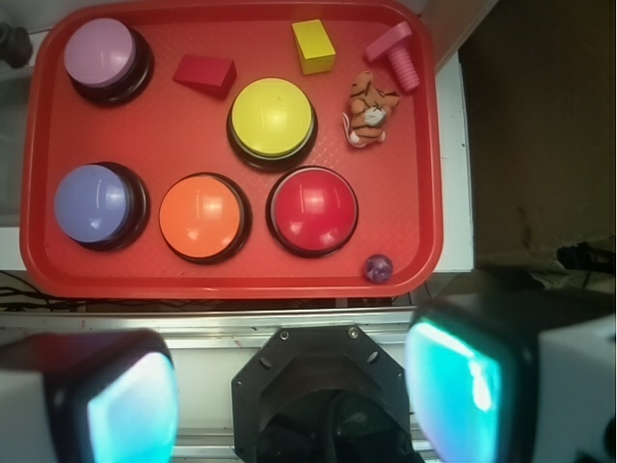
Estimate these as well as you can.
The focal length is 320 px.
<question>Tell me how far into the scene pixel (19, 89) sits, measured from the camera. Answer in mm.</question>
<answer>Roughly 316mm from the viewpoint.</answer>
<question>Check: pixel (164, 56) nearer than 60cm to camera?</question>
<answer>yes</answer>
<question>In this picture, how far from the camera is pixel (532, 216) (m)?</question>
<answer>It's 0.305m away.</answer>
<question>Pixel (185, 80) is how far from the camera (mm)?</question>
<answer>Somewhere near 309mm.</answer>
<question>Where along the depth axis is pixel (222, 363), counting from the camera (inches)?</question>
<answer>Estimated at 11.7in.</answer>
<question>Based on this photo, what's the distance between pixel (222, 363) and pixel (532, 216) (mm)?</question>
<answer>Roughly 337mm.</answer>
